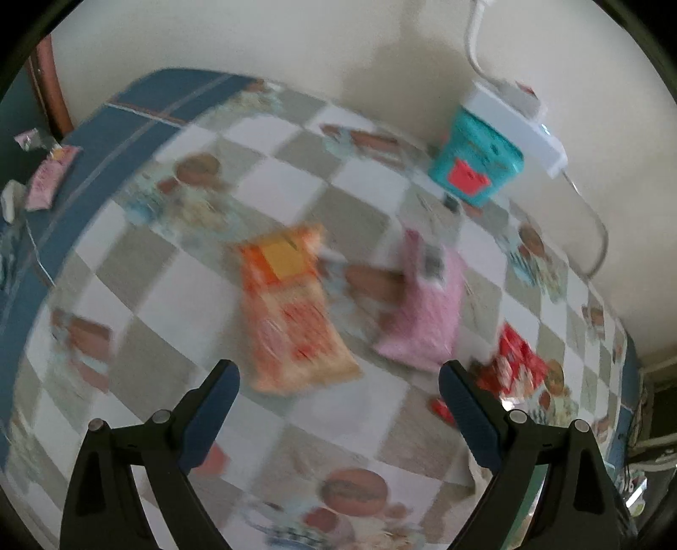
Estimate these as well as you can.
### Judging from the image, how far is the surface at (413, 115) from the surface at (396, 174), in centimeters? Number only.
9.9

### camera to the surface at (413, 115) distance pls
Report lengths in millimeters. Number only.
253

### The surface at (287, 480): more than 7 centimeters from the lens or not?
yes

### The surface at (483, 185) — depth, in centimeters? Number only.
21.9

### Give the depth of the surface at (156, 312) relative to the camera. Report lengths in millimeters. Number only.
151

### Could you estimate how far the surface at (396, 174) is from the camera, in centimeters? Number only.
24.3

